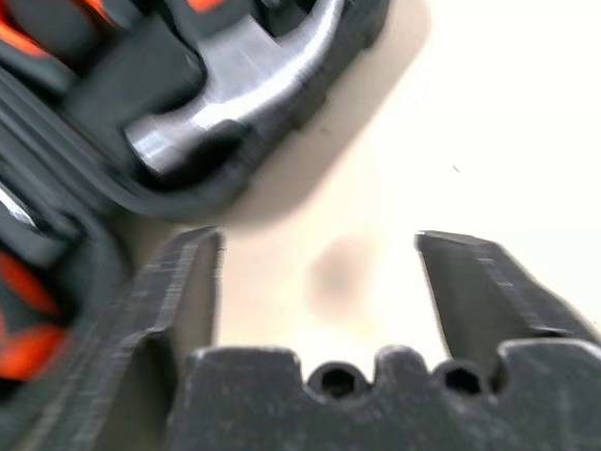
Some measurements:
| est. distance point column 308, row 323 to the hammer located at column 245, row 95 | 3.2 in |
| the hammer located at column 245, row 95 depth from viewpoint | 5.7 in |
| distance from camera to point column 255, row 38 | 5.9 in |
